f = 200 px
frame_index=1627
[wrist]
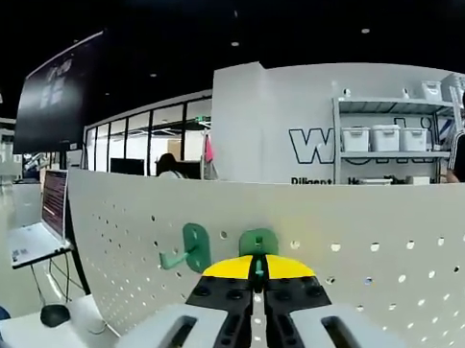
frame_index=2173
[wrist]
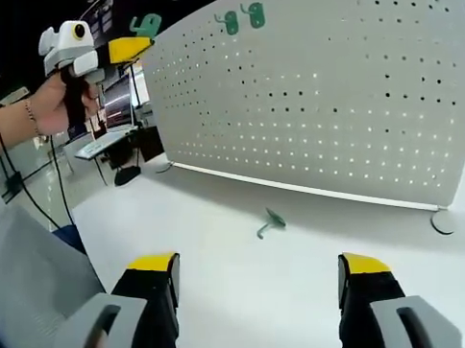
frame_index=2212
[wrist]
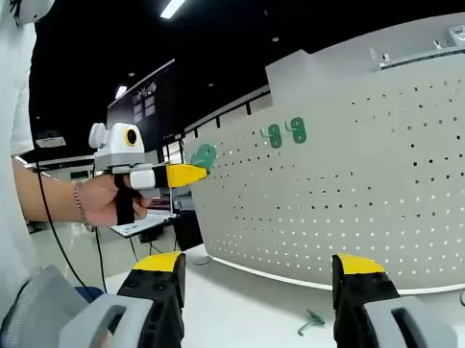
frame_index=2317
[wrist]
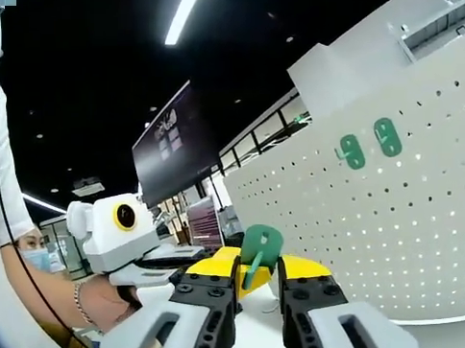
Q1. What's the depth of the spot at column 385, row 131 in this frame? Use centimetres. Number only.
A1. 17

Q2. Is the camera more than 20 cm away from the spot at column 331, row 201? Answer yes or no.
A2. Yes

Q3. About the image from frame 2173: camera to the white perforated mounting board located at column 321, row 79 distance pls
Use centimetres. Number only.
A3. 24

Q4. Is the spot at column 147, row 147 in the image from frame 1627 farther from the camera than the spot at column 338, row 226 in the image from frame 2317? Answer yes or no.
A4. Yes

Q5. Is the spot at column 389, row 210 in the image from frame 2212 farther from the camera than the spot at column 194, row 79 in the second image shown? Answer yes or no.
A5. No

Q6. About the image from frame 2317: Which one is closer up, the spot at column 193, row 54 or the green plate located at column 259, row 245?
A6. green plate located at column 259, row 245

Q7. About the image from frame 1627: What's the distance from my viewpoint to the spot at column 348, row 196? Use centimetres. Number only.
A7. 11

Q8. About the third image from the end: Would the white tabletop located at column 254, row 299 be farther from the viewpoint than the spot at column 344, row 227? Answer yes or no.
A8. No

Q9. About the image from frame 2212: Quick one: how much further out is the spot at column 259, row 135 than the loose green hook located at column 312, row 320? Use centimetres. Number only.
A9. 14

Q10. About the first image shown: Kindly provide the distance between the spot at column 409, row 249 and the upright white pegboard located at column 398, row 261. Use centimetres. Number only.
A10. 1

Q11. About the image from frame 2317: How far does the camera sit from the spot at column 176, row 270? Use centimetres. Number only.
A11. 13

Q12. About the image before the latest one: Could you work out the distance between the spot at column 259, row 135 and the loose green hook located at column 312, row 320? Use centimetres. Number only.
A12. 36

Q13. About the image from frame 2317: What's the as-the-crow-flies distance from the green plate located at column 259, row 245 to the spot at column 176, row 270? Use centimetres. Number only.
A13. 7

